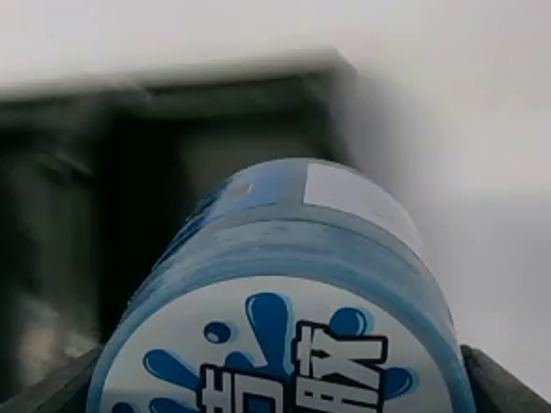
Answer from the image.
**Less than 5.7 inches between the lens and the spot at pixel 497,336? Answer yes or no.**
no

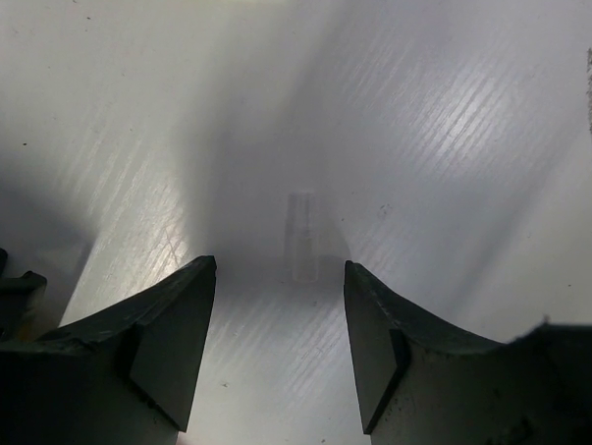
**Less than 3 inches between the lens and the spot at pixel 148,83? Answer yes or no.**
no

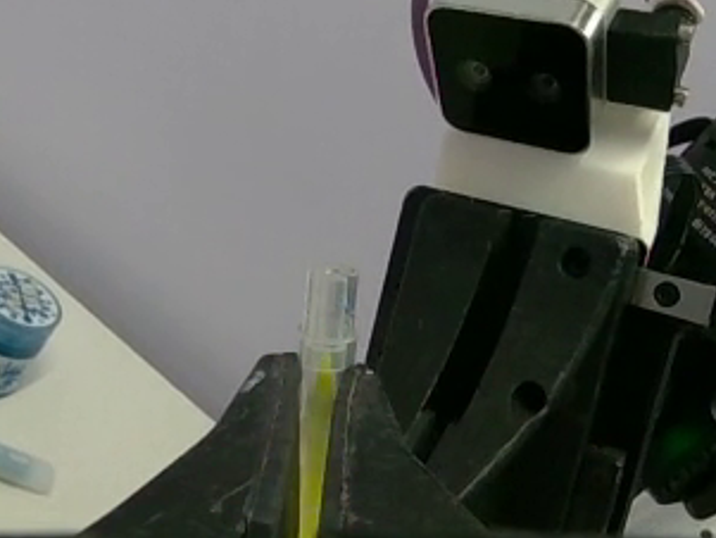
**Less than 14 inches between the lens and the spot at pixel 239,191? Answer yes or no.**
no

